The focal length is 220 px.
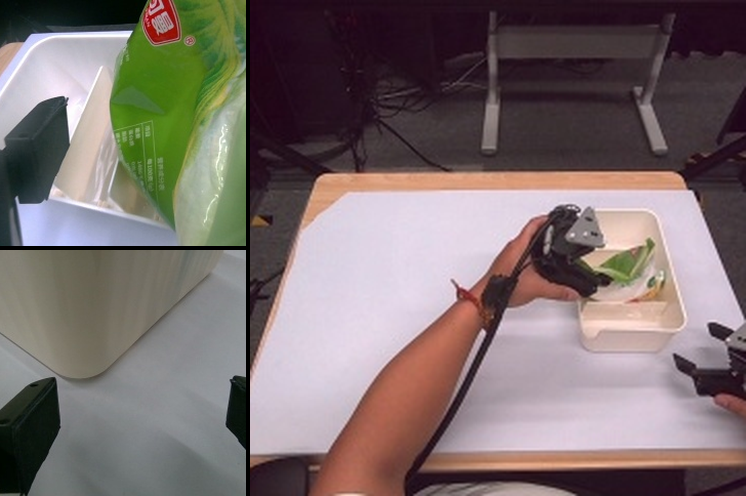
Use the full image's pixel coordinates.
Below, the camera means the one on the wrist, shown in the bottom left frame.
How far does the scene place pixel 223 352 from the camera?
172 millimetres

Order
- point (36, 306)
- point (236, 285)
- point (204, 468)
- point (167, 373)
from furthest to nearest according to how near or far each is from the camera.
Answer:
point (236, 285)
point (167, 373)
point (204, 468)
point (36, 306)

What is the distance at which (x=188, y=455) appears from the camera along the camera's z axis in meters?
0.120

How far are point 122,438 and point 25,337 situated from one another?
0.078m

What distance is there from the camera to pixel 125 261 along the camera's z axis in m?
0.087

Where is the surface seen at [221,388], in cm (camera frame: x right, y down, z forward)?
(6.7, 1.1, 15.0)

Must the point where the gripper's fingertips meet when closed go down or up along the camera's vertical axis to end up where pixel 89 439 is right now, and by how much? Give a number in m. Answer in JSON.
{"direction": "down", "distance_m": 0.027}

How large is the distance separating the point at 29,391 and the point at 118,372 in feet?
0.245

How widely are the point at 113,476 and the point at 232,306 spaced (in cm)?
19.2

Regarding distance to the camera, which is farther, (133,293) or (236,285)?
(236,285)

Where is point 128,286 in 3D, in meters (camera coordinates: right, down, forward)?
(0.003, -0.039, 0.101)

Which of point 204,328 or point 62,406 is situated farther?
point 204,328

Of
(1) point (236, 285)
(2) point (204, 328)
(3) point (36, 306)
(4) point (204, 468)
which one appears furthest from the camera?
(1) point (236, 285)

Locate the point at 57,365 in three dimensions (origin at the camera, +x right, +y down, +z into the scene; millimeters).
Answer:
(-36, -4, 123)

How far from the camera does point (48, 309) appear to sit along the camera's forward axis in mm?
90

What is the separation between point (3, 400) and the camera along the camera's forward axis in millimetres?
125

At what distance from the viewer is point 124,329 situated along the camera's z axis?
0.124m

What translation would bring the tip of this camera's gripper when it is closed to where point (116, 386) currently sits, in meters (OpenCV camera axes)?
(-0.014, 0.000, 0.028)

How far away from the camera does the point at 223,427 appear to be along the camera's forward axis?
0.133 meters

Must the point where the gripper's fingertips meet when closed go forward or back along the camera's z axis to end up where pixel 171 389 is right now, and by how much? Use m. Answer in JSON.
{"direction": "forward", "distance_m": 0.032}

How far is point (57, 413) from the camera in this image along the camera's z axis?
92 mm

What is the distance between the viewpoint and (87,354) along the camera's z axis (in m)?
0.113

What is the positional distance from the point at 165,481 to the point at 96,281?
0.097 meters

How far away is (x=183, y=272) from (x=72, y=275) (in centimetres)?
10.8

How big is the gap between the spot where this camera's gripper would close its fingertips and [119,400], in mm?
27

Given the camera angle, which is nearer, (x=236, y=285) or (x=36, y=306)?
(x=36, y=306)

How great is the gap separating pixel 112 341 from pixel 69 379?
0.131 feet
